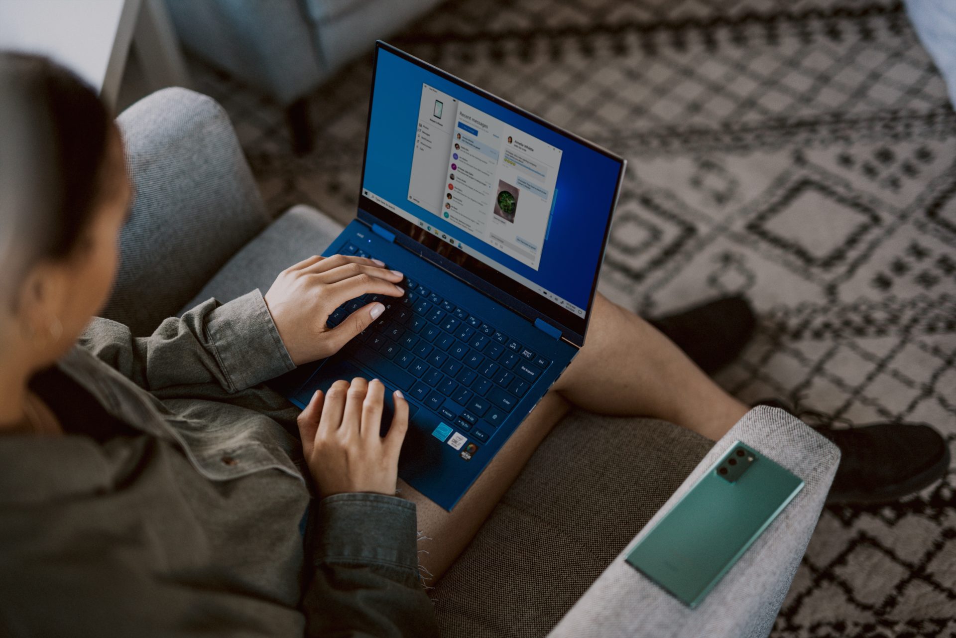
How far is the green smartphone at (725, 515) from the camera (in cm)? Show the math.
Edges: (771, 459), (658, 586)
True size across the line of sight ≈ 16.2 cm
Size in the image = √((771 − 658)² + (586 − 459)²) = 170 px
Focal length ≈ 730 px
Depth = focal length × true size / size in the image = 730 × 16.2 / 170 = 69.6 cm
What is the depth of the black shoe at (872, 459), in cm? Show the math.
Edges: (811, 424), (948, 465)
True size across the line of sight ≈ 23.0 cm
Size in the image = √((948 − 811)² + (465 − 424)²) = 143 px
Depth = focal length × true size / size in the image = 730 × 23.0 / 143 = 117.4 cm
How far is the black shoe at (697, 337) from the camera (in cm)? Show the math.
Edges: (650, 318), (713, 375)
True size across the line of sight ≈ 15.8 cm
Size in the image = √((713 − 650)² + (375 − 318)²) = 85 px
Depth = focal length × true size / size in the image = 730 × 15.8 / 85 = 135.7 cm
